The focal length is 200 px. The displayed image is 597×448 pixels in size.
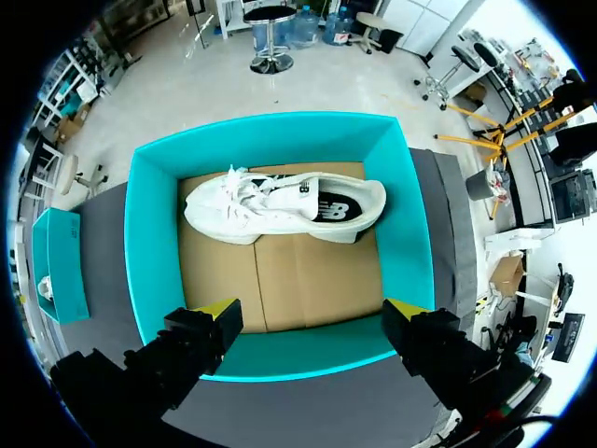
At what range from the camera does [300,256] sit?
12.42 inches

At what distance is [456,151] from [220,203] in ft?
6.464

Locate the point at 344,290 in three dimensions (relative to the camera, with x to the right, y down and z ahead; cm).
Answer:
(5.3, 10.3, 31.8)

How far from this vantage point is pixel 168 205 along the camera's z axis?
26.5 cm

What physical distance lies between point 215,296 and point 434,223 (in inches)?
17.68

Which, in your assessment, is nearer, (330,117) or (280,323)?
(330,117)

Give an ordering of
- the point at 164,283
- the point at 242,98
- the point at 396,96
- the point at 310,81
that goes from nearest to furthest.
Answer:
1. the point at 164,283
2. the point at 242,98
3. the point at 310,81
4. the point at 396,96

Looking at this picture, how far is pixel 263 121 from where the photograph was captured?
0.201 meters

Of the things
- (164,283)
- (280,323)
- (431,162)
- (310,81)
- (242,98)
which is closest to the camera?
(164,283)

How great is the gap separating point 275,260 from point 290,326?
0.114 meters

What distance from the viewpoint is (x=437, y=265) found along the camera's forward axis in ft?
1.167

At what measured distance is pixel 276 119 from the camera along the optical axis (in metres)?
0.200

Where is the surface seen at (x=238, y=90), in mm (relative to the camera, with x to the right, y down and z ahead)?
(-581, -1086, 1161)

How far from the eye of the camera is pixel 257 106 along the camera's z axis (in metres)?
1.161

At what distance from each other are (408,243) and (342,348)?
16.3 centimetres

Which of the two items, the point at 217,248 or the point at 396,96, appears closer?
the point at 217,248

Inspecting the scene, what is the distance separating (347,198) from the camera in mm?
293

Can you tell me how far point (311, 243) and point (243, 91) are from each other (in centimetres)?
146.6

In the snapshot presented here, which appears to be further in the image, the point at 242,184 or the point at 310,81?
the point at 310,81

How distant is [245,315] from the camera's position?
29.2cm

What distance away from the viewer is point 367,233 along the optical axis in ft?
1.098

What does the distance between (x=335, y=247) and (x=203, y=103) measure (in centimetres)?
156.2

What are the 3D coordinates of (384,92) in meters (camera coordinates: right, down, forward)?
(0.626, -1.194, 1.325)
